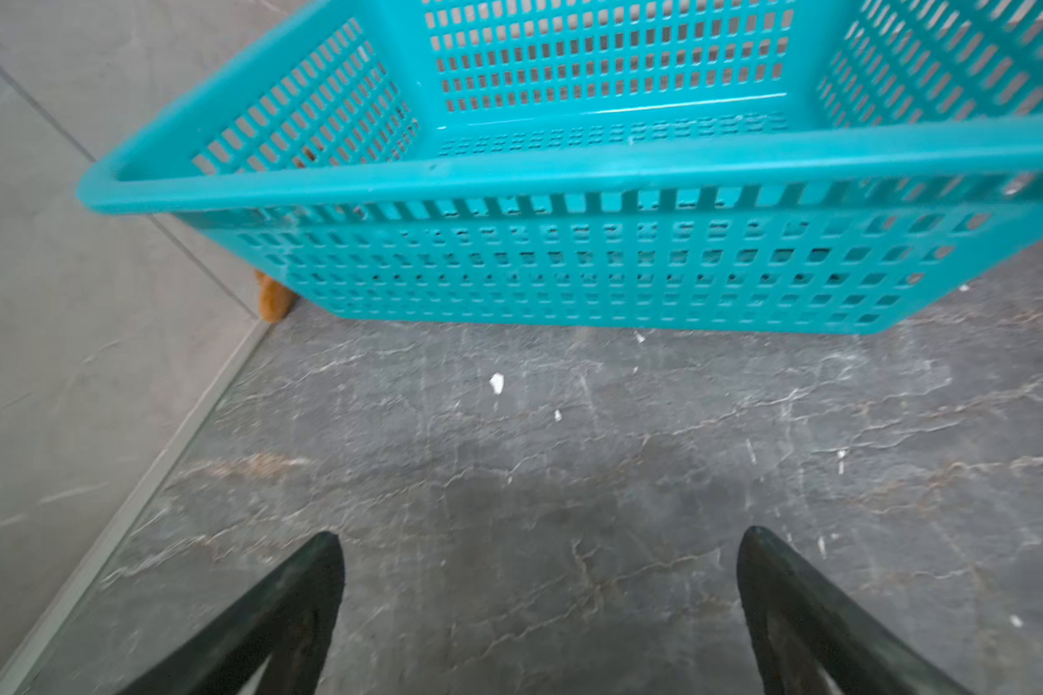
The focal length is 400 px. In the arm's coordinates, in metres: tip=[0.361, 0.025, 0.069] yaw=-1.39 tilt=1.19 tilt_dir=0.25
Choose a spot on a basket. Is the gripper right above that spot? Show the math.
Basket: pixel (588, 169)
Going straight down, the gripper lands at: (565, 615)
Gap right in the image ~ 0.022 m
Gap up in the image ~ 0.064 m
Image right, in the arm's axes = (cos(yaw), sin(yaw)) = (cos(-1.39), sin(-1.39)) = (0.180, -0.984)
Image up, in the arm's axes = (-sin(yaw), cos(yaw)) = (0.984, 0.180)
Move = gap right * image right + gap up * image up = 0.022 * (0.180, -0.984) + 0.064 * (0.984, 0.180) = (0.067, -0.010) m
Target = tip + move = (0.361, 0.025) + (0.067, -0.010) = (0.428, 0.015) m
Distance to move = sqrt(0.067**2 + (-0.010)**2) = 0.068 m
Lined up (within 0.02 m)? 0.068 >= 0.02, so no
